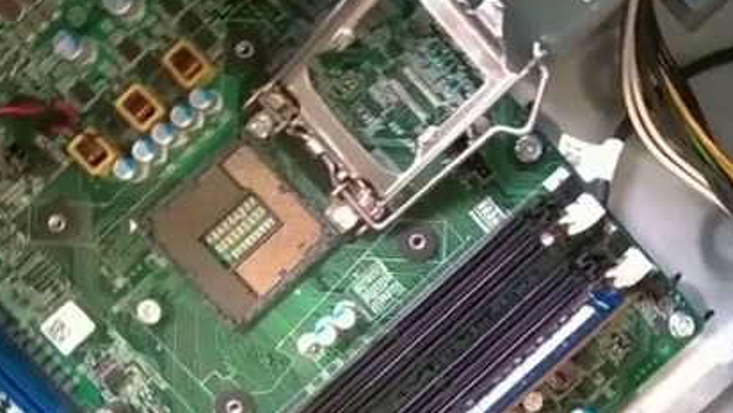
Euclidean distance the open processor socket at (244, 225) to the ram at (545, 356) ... 9.4 cm.
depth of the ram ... 18.7 cm.
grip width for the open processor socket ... 3.9 cm.
